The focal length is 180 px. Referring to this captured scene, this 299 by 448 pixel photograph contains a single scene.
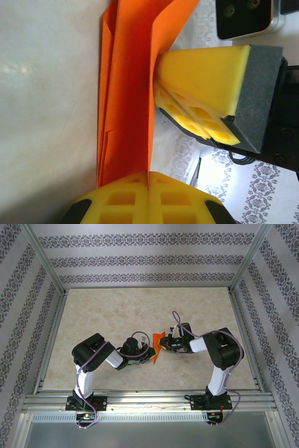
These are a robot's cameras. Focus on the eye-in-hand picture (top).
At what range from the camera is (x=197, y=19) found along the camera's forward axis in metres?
0.20

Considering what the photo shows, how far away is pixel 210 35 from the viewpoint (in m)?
0.31

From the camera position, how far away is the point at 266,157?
4.29 inches

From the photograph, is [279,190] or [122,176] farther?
[279,190]

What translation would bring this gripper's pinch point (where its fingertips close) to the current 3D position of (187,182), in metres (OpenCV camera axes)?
(0.087, 0.115, 0.302)

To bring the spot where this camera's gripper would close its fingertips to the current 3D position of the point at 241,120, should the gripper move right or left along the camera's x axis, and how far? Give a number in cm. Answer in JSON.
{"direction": "right", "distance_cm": 4.2}

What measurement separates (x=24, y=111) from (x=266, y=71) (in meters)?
0.10

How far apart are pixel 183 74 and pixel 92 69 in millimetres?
40

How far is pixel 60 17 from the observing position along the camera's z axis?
0.05 meters

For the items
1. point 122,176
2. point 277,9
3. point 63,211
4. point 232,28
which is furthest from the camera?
point 232,28

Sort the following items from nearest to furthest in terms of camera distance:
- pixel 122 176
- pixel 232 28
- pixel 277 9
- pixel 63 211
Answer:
pixel 63 211
pixel 122 176
pixel 277 9
pixel 232 28

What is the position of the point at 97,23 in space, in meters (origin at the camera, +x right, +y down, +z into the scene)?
(-0.016, -0.030, 0.061)

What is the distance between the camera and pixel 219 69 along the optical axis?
7.9cm

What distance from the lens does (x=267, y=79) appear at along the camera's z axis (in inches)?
3.41

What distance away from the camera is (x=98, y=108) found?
6.9cm

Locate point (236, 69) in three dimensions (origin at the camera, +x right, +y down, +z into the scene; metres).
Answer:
(0.038, -0.019, 0.078)

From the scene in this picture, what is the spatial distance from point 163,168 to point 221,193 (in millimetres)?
571

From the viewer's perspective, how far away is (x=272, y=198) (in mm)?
574

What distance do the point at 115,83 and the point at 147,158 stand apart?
1.68 inches

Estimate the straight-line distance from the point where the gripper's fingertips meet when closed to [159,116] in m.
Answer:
0.06

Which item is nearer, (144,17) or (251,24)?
(144,17)

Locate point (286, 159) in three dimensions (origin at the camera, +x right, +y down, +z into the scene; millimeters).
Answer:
(79, 26, 102)

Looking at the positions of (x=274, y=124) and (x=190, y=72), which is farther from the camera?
(x=274, y=124)

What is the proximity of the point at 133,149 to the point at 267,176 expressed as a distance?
64.3 centimetres

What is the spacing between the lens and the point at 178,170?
25.9 cm

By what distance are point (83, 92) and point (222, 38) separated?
134 millimetres

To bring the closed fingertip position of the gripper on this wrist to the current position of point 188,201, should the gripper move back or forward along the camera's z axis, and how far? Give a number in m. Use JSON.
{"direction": "back", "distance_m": 0.027}
